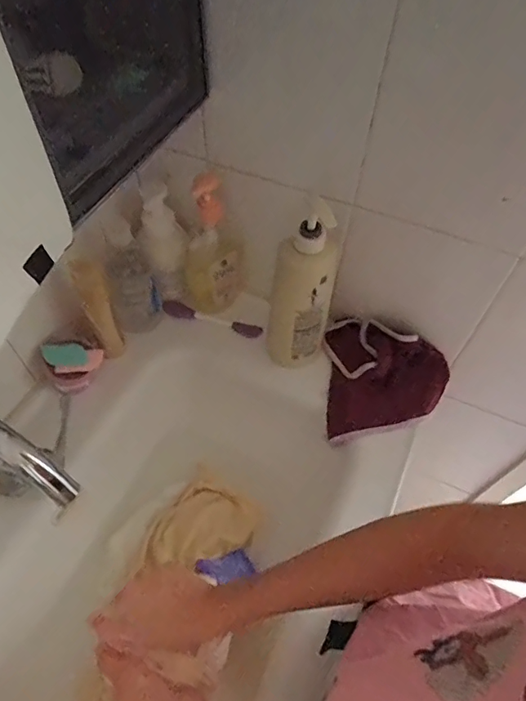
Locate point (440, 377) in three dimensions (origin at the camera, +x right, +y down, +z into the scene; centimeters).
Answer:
(24.8, 3.7, 66.4)

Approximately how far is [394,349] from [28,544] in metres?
0.543

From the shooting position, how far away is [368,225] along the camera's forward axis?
0.587 meters

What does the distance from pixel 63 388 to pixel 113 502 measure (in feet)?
0.570

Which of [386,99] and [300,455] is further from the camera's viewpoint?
[300,455]

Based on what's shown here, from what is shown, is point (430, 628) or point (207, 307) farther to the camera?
point (207, 307)

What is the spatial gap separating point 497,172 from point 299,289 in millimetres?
239

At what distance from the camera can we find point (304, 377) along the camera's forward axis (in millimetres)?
697

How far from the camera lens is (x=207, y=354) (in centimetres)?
74.1

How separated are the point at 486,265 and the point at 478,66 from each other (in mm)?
269

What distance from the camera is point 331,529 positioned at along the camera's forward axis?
66.0 cm

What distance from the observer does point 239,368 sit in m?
0.726

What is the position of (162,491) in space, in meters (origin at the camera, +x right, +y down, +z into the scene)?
(-0.152, 0.213, 0.719)

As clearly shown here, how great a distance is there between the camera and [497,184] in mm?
454

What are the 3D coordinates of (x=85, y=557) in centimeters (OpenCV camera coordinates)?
(-23.3, 27.1, 62.4)

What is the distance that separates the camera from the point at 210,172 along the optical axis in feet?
1.965

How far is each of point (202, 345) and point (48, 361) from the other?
22.2 cm

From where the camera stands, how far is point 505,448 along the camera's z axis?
2.562ft

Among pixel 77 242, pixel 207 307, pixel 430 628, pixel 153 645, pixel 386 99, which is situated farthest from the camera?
pixel 207 307

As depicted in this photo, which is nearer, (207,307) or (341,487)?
(341,487)

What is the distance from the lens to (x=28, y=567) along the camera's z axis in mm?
587

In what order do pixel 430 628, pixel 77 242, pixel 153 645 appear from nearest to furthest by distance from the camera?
pixel 430 628
pixel 153 645
pixel 77 242

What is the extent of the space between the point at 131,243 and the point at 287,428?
334 millimetres
